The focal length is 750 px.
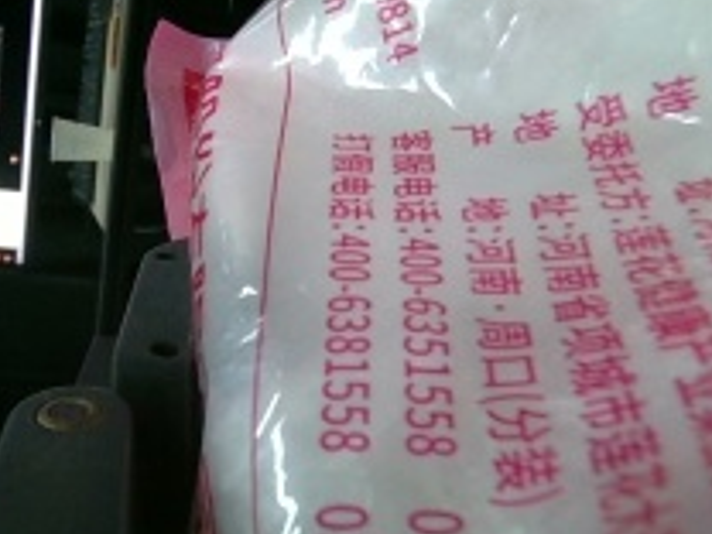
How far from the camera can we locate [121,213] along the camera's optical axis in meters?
1.24

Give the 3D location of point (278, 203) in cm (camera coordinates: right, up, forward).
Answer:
(-1.0, 0.8, 9.9)

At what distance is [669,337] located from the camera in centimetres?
8.4

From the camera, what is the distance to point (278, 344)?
0.08 metres

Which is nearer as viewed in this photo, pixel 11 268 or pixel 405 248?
pixel 405 248

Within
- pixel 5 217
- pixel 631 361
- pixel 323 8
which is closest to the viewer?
pixel 631 361

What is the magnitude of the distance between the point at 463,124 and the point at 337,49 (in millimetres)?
29

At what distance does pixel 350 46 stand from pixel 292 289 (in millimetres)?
57

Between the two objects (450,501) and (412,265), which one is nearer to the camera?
(450,501)

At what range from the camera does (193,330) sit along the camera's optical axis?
0.09 meters

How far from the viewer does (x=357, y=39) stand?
12.8 centimetres

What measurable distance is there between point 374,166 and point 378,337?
0.104 feet

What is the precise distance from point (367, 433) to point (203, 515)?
19 millimetres

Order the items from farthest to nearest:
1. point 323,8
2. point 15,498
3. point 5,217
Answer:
1. point 5,217
2. point 323,8
3. point 15,498

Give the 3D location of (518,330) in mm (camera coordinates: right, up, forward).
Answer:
(18, -7, 86)

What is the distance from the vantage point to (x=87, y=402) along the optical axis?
0.08 m

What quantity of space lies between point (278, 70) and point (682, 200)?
0.229 feet

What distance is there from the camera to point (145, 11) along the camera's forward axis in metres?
1.21

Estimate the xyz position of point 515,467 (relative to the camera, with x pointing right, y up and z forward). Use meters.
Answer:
(0.015, -0.020, 0.074)

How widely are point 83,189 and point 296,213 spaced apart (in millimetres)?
1558

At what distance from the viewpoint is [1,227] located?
5.245ft

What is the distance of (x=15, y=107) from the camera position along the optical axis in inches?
62.08

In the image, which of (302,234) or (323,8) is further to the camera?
(323,8)
